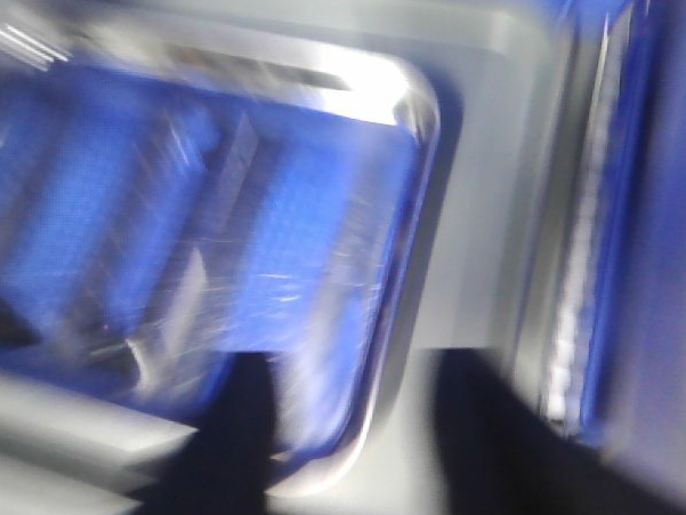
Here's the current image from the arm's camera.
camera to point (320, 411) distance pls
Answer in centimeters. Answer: Approximately 26 cm
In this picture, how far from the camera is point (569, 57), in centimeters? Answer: Approximately 28 cm
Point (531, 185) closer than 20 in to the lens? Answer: Yes
